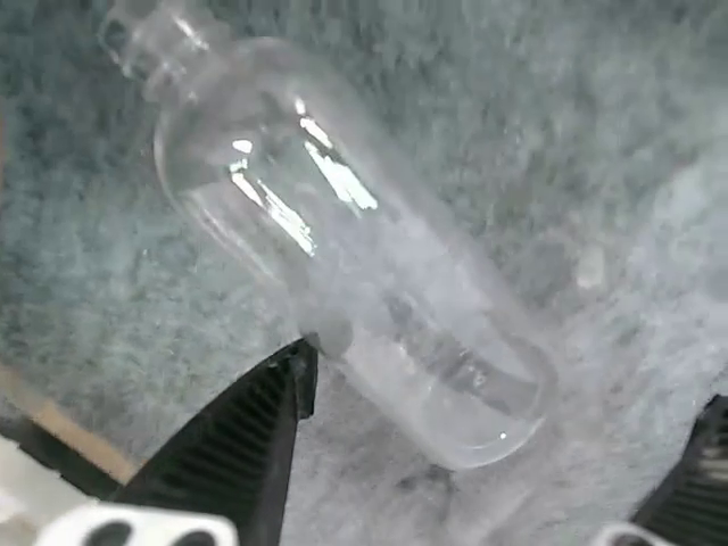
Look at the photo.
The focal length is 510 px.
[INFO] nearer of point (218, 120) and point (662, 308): Point (218, 120)
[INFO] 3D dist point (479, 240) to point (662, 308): 5.5 centimetres
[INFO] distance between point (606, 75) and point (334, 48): 6.0 centimetres
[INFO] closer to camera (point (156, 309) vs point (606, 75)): Point (606, 75)
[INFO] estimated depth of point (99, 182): 12.5 centimetres
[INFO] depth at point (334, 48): 11.2 centimetres
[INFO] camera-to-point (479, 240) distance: 13.2 centimetres
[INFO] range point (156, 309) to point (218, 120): 5.8 centimetres
